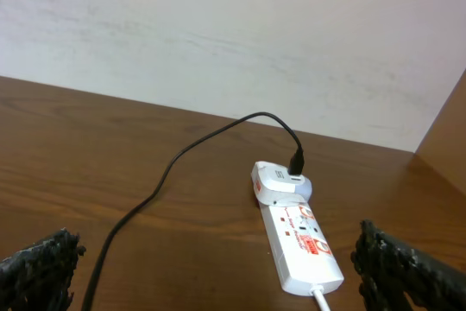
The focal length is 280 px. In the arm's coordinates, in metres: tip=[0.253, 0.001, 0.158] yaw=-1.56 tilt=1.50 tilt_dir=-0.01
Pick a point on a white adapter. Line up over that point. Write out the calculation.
White adapter: at (309, 271)
Spot straight below the gripper: below the picture
Offset right in the picture ≈ 0.122 m
Offset up in the picture ≈ 0.116 m
Picture right, in the arm's axes = (cos(yaw), sin(yaw)) = (cos(-1.56), sin(-1.56)) = (0.011, -1.000)
Picture up, in the arm's axes = (-sin(yaw), cos(yaw)) = (1.000, 0.011)
Move = offset right × picture right + offset up × picture up = 0.122 × (0.011, -1.000) + 0.116 × (1.000, 0.011) = (0.117, -0.121) m
New position = tip + move = (0.253, 0.001) + (0.117, -0.121) = (0.370, -0.120) m
Distance to move = √(0.117² + (-0.121)²) = 0.168 m
Already lined up (within 0.02 m)? 0.168 ≥ 0.02, so no
